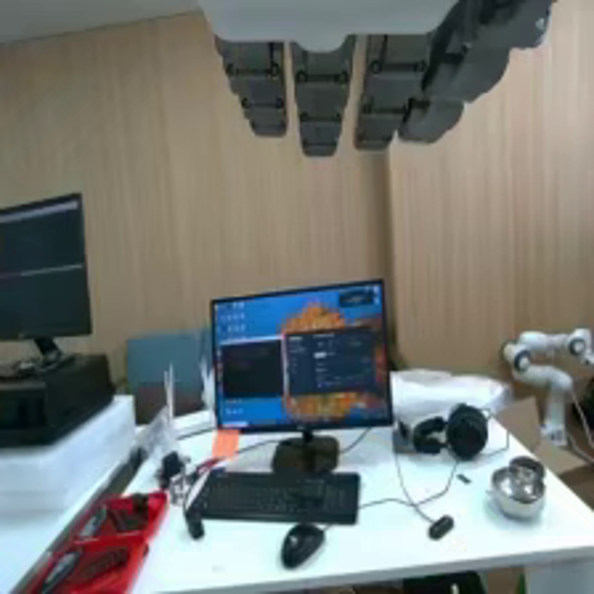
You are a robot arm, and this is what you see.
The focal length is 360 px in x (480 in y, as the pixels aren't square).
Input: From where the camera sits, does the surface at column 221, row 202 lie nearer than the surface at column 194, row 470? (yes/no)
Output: No.
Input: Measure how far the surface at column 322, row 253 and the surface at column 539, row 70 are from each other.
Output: 6 ft.
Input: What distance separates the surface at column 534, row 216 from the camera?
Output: 8 ft.
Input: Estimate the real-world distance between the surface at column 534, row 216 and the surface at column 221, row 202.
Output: 7 ft.
